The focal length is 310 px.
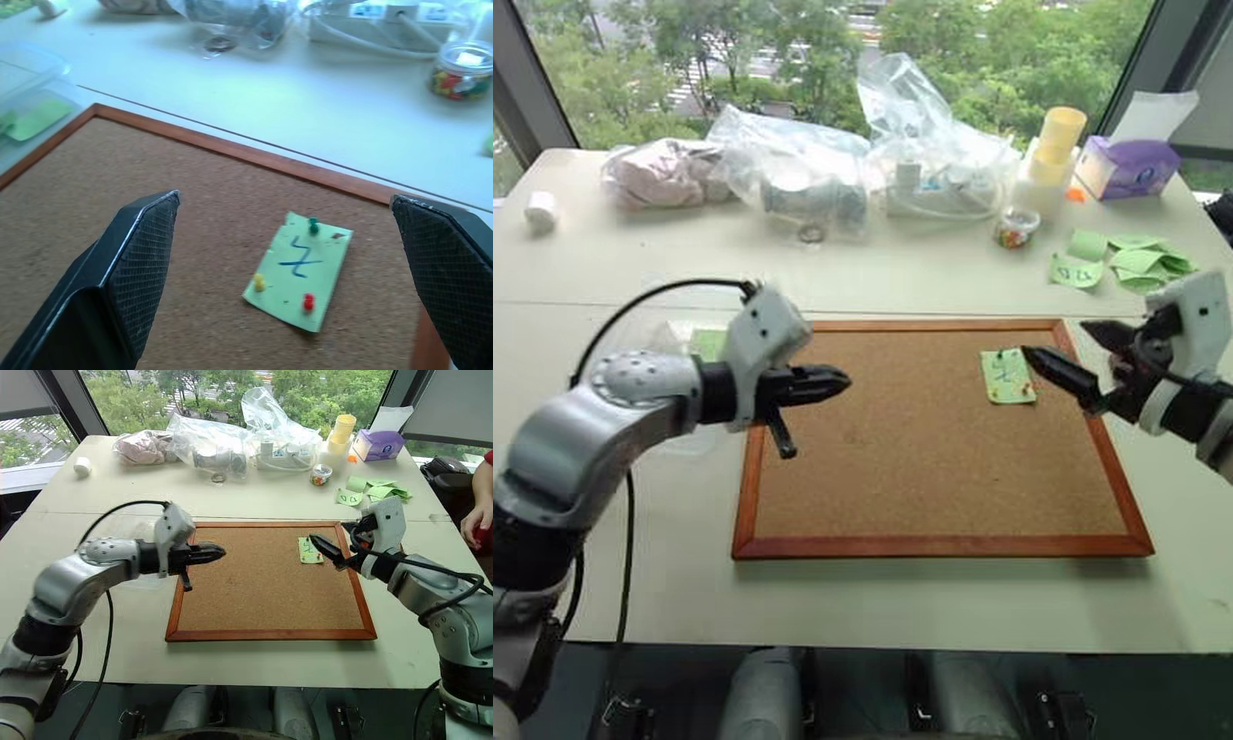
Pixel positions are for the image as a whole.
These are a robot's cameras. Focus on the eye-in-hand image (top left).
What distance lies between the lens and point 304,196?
244 millimetres

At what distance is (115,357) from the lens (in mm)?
63

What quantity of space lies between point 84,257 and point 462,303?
82 mm

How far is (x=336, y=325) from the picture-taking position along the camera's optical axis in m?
0.179

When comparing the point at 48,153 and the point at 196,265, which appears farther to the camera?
the point at 48,153

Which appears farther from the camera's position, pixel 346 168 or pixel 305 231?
pixel 346 168

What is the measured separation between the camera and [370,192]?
237mm

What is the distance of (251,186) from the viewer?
25.7cm

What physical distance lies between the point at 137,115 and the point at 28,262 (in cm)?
17.7

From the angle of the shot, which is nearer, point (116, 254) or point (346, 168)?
point (116, 254)

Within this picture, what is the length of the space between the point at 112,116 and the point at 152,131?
6.2 cm

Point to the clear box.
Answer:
(23, 93)

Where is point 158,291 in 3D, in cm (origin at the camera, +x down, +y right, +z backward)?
(2.9, -2.3, -8.1)

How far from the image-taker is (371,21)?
307 millimetres

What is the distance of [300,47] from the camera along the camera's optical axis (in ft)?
1.228

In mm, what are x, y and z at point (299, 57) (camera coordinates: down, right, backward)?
(-152, 68, -361)

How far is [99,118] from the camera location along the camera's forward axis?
1.138 feet

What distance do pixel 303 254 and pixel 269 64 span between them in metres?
0.243
